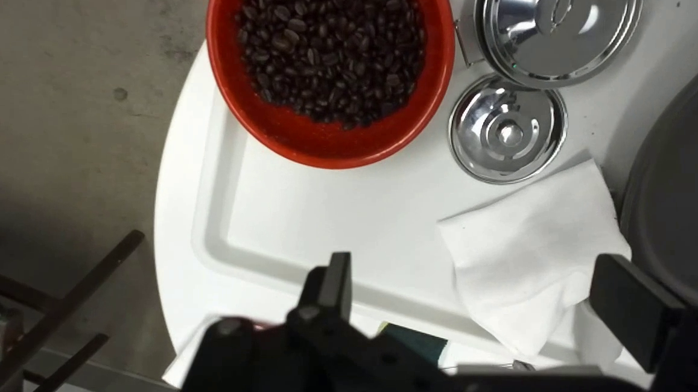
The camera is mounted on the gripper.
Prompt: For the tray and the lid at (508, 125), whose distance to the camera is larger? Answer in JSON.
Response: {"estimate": "tray"}

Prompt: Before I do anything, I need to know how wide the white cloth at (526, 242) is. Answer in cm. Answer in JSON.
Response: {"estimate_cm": 13.0}

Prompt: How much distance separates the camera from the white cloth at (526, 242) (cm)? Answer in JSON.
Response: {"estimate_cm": 35.8}

